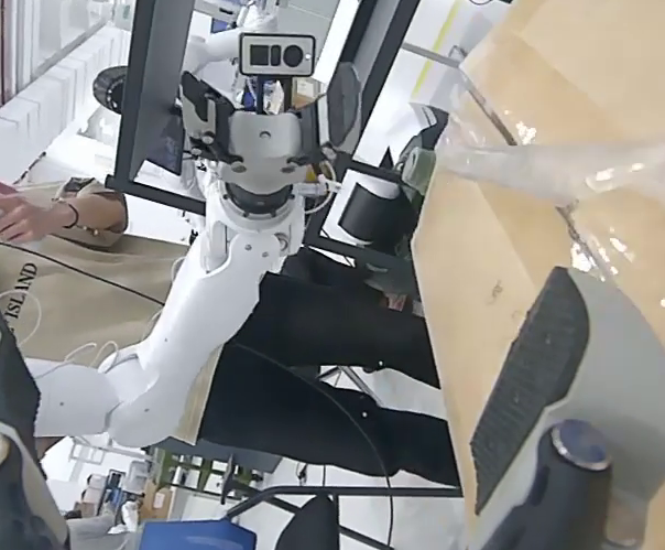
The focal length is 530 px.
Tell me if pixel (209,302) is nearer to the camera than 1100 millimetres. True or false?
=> True
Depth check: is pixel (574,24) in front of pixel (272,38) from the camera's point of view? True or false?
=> True
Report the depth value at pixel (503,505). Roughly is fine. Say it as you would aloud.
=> Seventy-five millimetres
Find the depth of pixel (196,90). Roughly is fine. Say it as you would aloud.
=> Three hundred fifty millimetres
